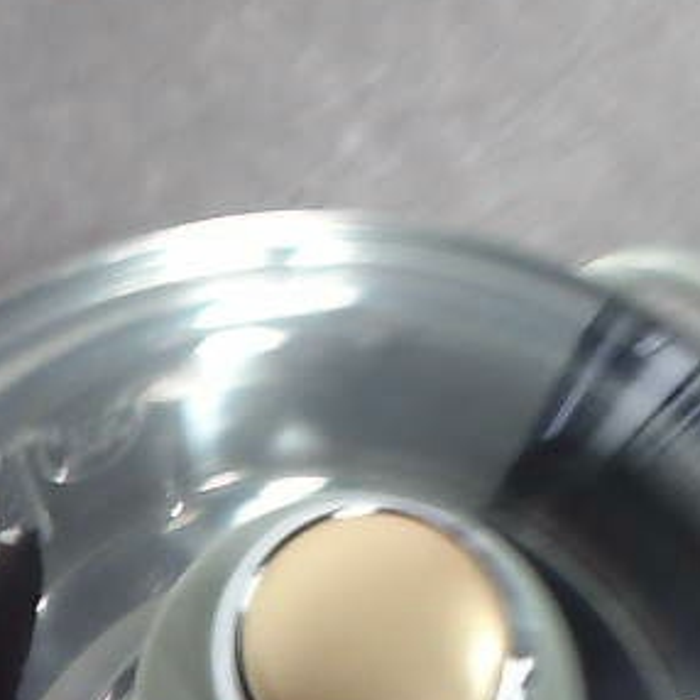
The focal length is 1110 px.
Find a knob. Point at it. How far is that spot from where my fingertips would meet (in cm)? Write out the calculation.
Where the fingertips would meet: at (418, 563), depth ~ 13.3 cm
Knob: at (370, 652), depth ~ 16.0 cm
Forward = object depth - fingertip depth = 16.0 - 13.3 = 2.7 cm
Right of the fingertips ~ -0.7 cm
Down from the fingertips ~ 1.8 cm
Straight-line distance = sqrt(forward**2 + right**2 + down**2) = sqrt(2.7**2 + (-0.7)**2 + 1.8**2) = 3.3 cm
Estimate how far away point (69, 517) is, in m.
0.261
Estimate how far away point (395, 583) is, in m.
0.167
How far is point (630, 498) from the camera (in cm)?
27.7
